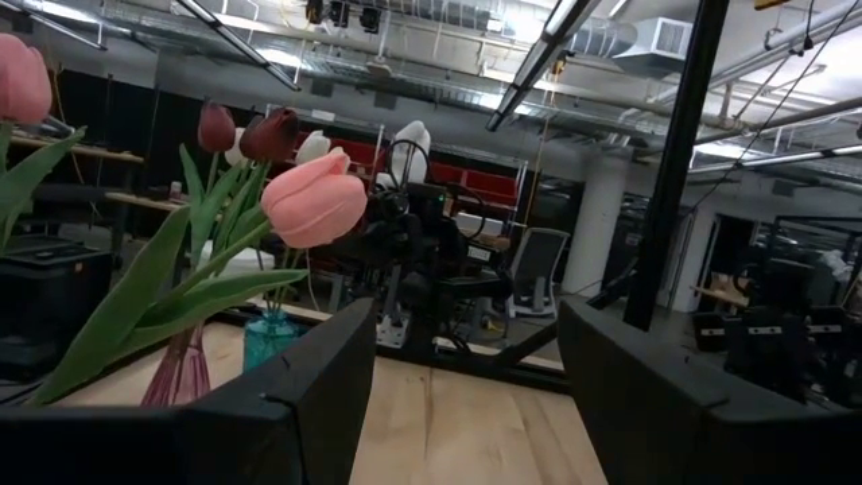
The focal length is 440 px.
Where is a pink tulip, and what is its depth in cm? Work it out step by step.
Location: (313, 201)
Edge pixels: (272, 226), (358, 179)
Apparent size = √((358 − 272)² + (226 − 179)²) = 98 px
Physical size ≈ 4.4 cm
Distance = focal length × physical size / apparent size = 440 × 4.4 / 98 = 19.8 cm
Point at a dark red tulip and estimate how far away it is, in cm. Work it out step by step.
Location: (217, 128)
Edge pixels: (216, 104), (216, 151)
Apparent size = 151 − 104 = 47 px
Physical size ≈ 4.4 cm
Distance = focal length × physical size / apparent size = 440 × 4.4 / 47 = 41.2 cm
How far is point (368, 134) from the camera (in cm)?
399.0
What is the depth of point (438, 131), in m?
5.074
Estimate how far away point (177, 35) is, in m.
4.489
